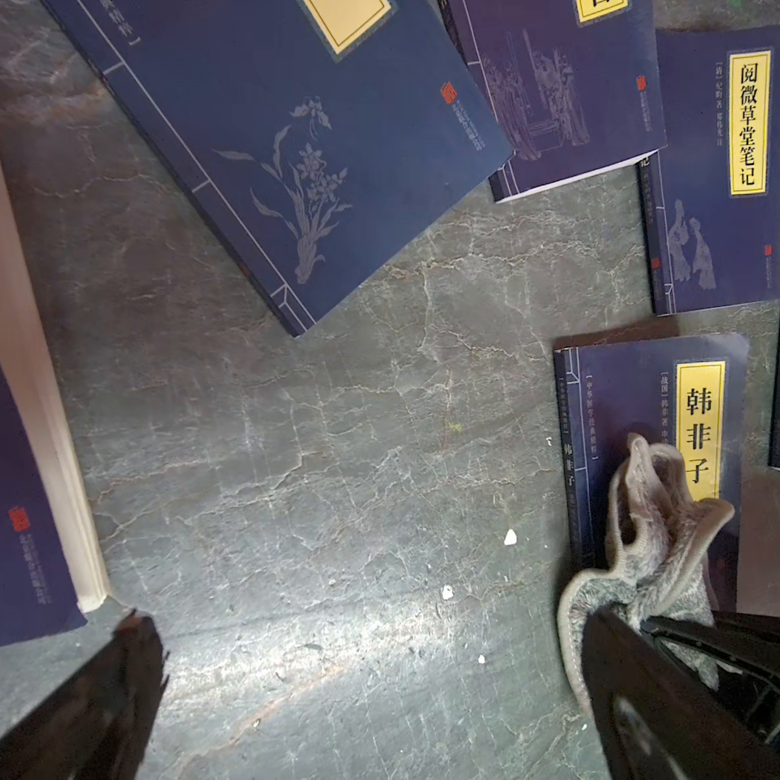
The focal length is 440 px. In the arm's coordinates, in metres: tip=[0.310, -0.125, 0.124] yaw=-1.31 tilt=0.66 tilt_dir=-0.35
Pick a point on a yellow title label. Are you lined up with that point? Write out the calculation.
Yellow title label: pixel (748, 66)
Spot straight below the gripper: (270, 521)
Gap right in the picture ≈ 0.338 m
Gap up in the picture ≈ 0.281 m
Picture right, in the arm's axes = (cos(yaw), sin(yaw)) = (cos(-1.31), sin(-1.31)) = (0.258, -0.966)
Picture up, in the arm's axes = (-sin(yaw), cos(yaw)) = (0.966, 0.258)
Move = gap right · picture right + gap up · picture up = 0.338 · (0.258, -0.966) + 0.281 · (0.966, 0.258) = (0.359, -0.254) m
Goal = tip + move = (0.310, -0.125) + (0.359, -0.254) = (0.669, -0.379) m
Distance to move = √(0.359² + (-0.254)²) = 0.440 m
Lined up (within 0.02 m)? 0.440 ≥ 0.02, so no
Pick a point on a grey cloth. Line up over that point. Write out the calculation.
Grey cloth: pixel (665, 526)
Spot straight below the gripper: (270, 521)
Gap right in the picture ≈ 0.213 m
Gap up in the picture ≈ -0.016 m
Picture right, in the arm's axes = (cos(yaw), sin(yaw)) = (cos(-1.31), sin(-1.31)) = (0.258, -0.966)
Picture up, in the arm's axes = (-sin(yaw), cos(yaw)) = (0.966, 0.258)
Move = gap right · picture right + gap up · picture up = 0.213 · (0.258, -0.966) + (-0.016) · (0.966, 0.258) = (0.039, -0.210) m
Goal = tip + move = (0.310, -0.125) + (0.039, -0.210) = (0.349, -0.335) m
Distance to move = √(0.039² + (-0.210)²) = 0.214 m
Lined up before moving (within 0.02 m)? 0.214 ≥ 0.02, so no
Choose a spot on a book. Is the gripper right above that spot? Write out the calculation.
Book: pixel (310, 112)
Spot straight below the gripper: (270, 521)
Gap right in the picture ≈ 0.012 m
Gap up in the picture ≈ 0.170 m
Picture right, in the arm's axes = (cos(yaw), sin(yaw)) = (cos(-1.31), sin(-1.31)) = (0.258, -0.966)
Picture up, in the arm's axes = (-sin(yaw), cos(yaw)) = (0.966, 0.258)
Move = gap right · picture right + gap up · picture up = 0.012 · (0.258, -0.966) + 0.170 · (0.966, 0.258) = (0.167, 0.032) m
Goal = tip + move = (0.310, -0.125) + (0.167, 0.032) = (0.477, -0.093) m
Distance to move = √(0.167² + 0.032²) = 0.170 m
Lined up (within 0.02 m)? 0.170 ≥ 0.02, so no
